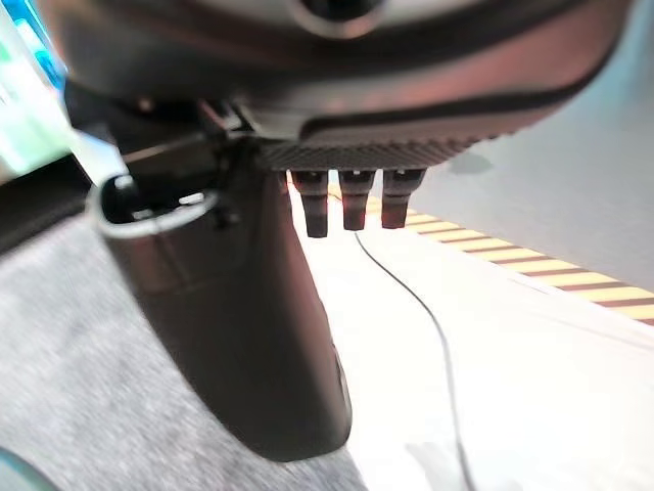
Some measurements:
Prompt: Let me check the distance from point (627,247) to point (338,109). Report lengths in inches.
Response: 24.9

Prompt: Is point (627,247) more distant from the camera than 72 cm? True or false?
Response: False

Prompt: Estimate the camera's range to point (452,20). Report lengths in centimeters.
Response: 3.9

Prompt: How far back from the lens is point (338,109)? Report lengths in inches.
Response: 1.9

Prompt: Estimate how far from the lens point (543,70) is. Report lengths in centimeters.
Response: 4.5

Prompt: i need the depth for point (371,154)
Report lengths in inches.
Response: 2.5

